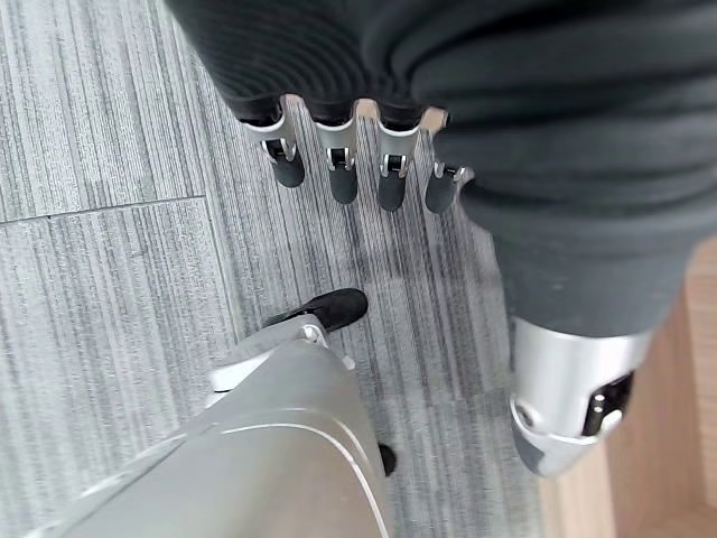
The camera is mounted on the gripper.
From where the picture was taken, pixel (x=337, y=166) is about 17.1 centimetres away.
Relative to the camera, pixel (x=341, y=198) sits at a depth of 20.3 centimetres.
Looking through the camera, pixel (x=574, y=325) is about 6.3 centimetres away.
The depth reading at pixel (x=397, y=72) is 6.3 centimetres.
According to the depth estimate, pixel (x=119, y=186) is 54.1 centimetres from the camera.
